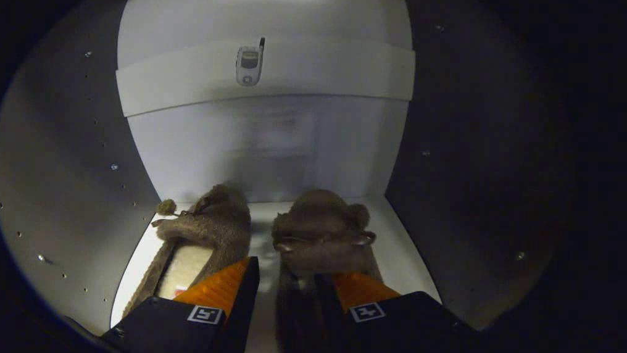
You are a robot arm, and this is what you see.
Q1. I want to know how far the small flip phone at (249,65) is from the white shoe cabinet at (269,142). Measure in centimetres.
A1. approx. 10 cm

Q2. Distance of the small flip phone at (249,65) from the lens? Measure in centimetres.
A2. approx. 16 cm

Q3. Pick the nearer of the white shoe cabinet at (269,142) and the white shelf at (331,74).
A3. the white shelf

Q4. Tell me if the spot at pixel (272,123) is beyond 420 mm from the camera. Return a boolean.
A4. false

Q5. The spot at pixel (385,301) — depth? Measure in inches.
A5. approx. 3 in

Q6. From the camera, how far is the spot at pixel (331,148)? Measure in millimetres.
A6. approx. 232 mm

